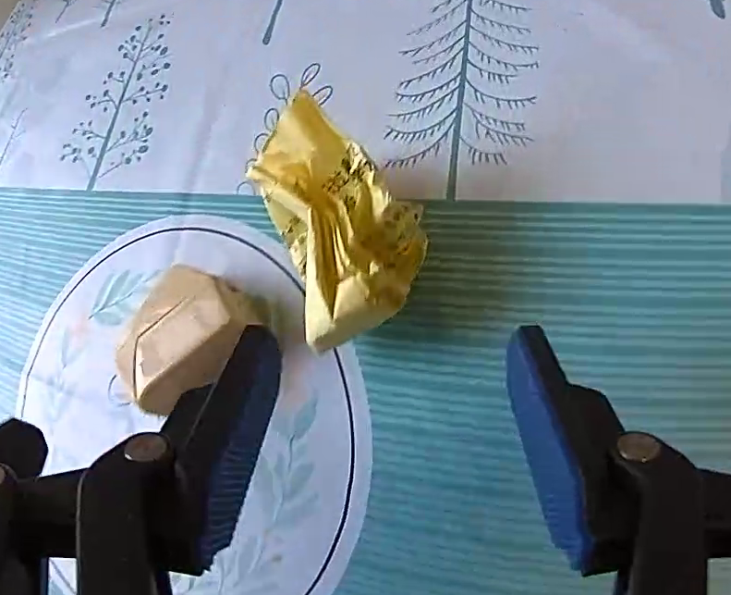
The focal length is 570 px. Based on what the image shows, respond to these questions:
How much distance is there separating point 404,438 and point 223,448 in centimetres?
10.8

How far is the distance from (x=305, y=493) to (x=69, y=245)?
192mm

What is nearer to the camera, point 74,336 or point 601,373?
point 601,373

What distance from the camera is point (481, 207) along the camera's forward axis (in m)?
0.200

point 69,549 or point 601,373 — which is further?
point 601,373

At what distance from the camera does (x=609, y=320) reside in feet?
0.565

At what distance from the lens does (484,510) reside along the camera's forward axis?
0.561 feet

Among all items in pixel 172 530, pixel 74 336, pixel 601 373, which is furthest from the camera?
pixel 74 336

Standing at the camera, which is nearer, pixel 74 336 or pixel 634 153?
pixel 634 153

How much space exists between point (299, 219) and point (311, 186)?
1.8 centimetres

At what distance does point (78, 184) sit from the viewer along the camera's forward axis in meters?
0.296

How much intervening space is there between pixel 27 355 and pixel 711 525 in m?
0.312

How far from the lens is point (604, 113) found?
0.628ft

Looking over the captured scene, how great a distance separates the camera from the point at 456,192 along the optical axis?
20.6 centimetres

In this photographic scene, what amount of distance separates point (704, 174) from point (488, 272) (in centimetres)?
8.6

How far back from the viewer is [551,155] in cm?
19.5

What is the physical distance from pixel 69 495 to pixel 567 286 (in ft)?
0.515

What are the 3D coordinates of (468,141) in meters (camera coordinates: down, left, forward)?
(-0.060, -0.040, 0.210)

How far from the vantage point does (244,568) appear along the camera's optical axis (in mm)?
194

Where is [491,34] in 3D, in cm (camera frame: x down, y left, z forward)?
(-11.2, -5.4, 22.0)

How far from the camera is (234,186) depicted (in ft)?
0.815

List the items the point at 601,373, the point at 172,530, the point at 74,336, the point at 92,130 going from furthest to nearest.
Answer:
the point at 92,130, the point at 74,336, the point at 601,373, the point at 172,530

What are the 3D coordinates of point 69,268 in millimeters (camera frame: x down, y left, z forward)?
(-9, 160, 278)
